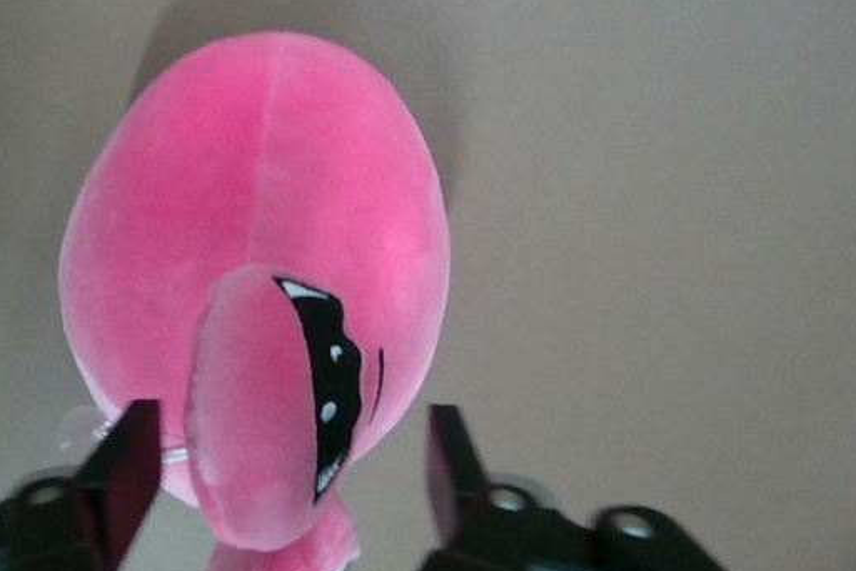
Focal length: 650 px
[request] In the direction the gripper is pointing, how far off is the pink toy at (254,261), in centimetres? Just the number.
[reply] 0.7
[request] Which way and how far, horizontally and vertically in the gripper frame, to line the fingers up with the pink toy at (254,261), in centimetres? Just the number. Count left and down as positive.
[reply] 1.1, -5.0
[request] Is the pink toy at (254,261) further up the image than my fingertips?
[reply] yes
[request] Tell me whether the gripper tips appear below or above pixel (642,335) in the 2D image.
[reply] below
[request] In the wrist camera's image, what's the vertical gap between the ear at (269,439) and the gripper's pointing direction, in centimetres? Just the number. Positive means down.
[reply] -1.8
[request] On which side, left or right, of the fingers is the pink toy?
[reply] left
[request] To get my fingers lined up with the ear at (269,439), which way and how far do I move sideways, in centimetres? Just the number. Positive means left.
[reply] 0.3
